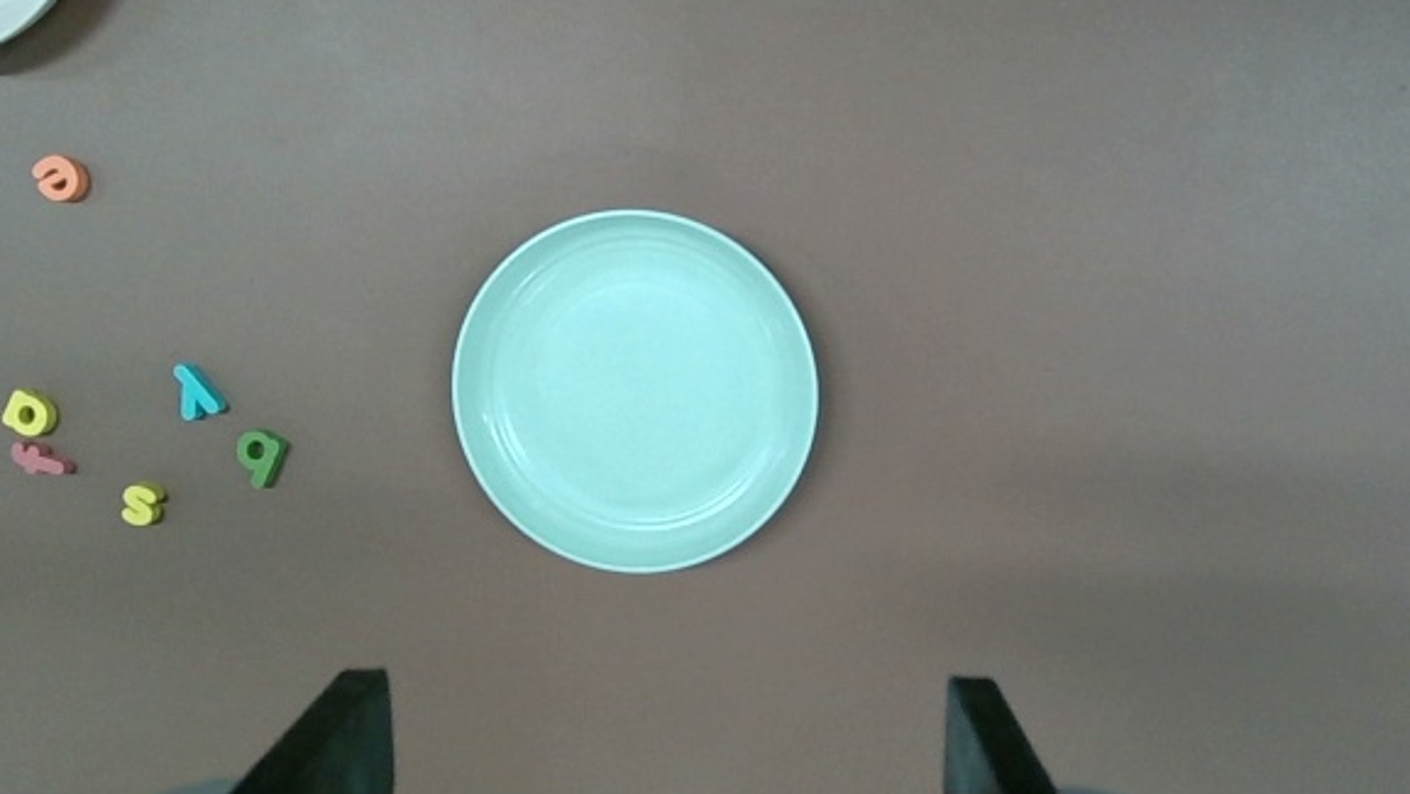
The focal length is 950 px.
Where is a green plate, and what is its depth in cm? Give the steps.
Position in the image: (639, 389)
Edge pixels: (453, 392), (819, 392)
Size in pixels = 819 − 453 = 366 px
Actual size ≈ 20.0 cm
Distance = focal length × actual size / size in pixels = 950 × 20.0 / 366 = 51.9 cm
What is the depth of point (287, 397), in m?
0.553
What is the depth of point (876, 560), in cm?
54.0
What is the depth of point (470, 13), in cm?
51.6
